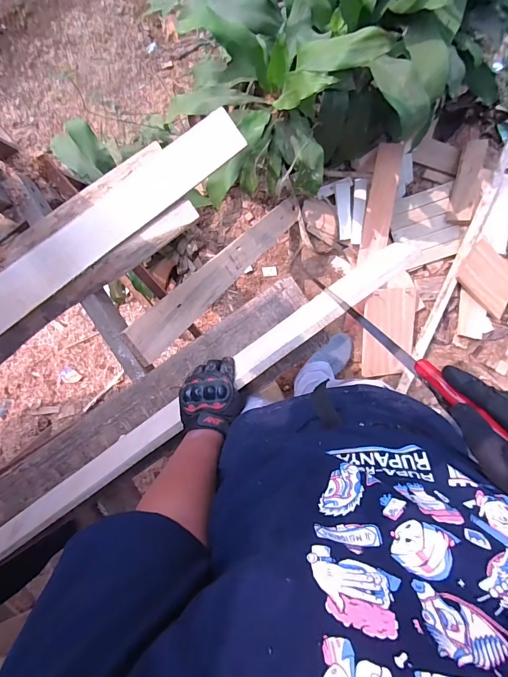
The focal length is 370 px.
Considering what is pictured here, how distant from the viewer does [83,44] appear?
5.851ft

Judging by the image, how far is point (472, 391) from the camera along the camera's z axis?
39.3 centimetres

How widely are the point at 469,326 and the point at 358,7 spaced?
106.6 centimetres

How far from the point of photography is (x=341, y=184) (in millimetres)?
1339

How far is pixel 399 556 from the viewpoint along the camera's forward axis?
0.231 m

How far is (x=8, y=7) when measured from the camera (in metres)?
1.676

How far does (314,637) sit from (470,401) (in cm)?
31.1

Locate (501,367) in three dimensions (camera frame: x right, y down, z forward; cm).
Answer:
(94.1, 11.1, 140.1)

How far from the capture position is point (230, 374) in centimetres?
63.0

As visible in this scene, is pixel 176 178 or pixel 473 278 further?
pixel 473 278

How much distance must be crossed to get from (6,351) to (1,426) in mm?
901

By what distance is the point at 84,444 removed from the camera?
734 millimetres

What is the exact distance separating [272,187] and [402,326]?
0.672 meters

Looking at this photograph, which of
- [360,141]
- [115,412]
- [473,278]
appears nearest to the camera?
[115,412]

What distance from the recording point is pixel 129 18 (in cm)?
177.7

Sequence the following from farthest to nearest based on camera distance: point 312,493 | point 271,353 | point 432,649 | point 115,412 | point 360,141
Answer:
point 360,141 > point 115,412 > point 271,353 > point 312,493 > point 432,649

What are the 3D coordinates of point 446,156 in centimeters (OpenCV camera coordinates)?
(75.7, -71.4, 144.6)

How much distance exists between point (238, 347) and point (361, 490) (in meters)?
0.464

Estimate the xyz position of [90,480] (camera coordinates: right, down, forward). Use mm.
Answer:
(-295, 255, 663)

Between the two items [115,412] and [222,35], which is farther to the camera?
[222,35]

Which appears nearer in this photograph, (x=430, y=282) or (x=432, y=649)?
(x=432, y=649)

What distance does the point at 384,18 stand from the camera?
97.1 cm

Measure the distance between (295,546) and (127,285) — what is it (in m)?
1.191
